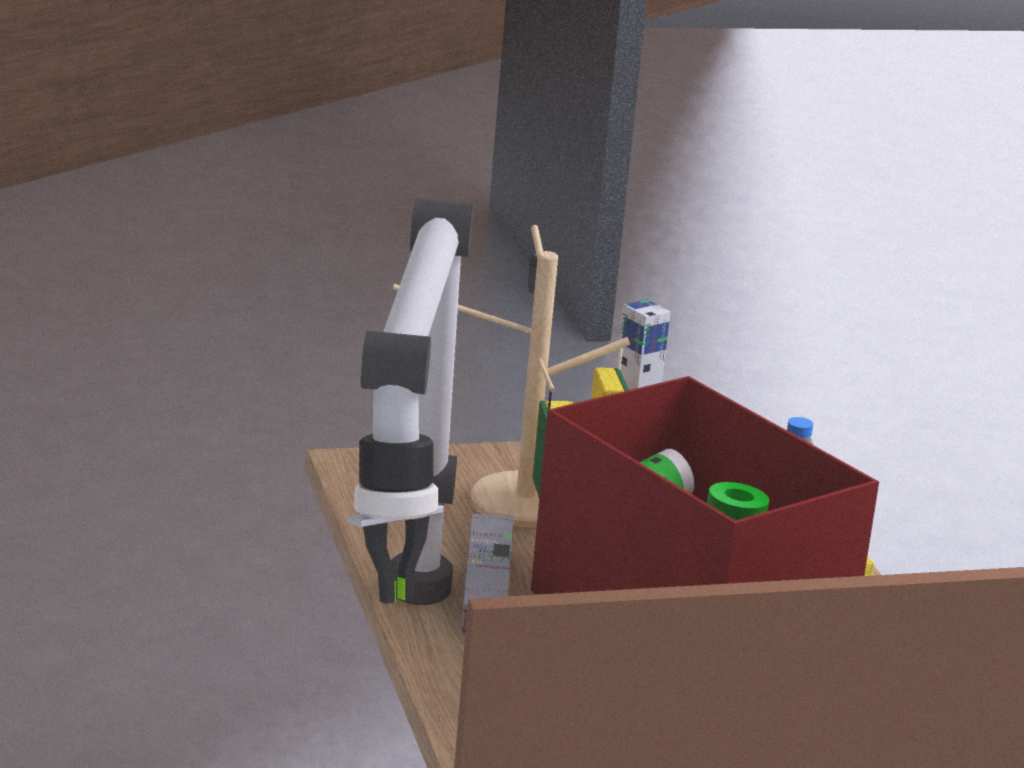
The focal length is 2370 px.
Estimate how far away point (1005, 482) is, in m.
4.506
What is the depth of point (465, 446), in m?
2.951
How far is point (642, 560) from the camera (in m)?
2.450
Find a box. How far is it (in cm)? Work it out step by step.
Location: (488, 559)
Opposite edges: (466, 573), (509, 577)
Size in pixels = sqrt((509 - 466)^2 + (577 - 573)^2) = 43 px
Physical size ≈ 4.7 cm
Depth = focal length * physical size / size in pixels = 2370 * 4.7 / 43 = 259.0 cm
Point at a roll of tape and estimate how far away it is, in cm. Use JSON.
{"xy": [737, 500], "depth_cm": 251.9}
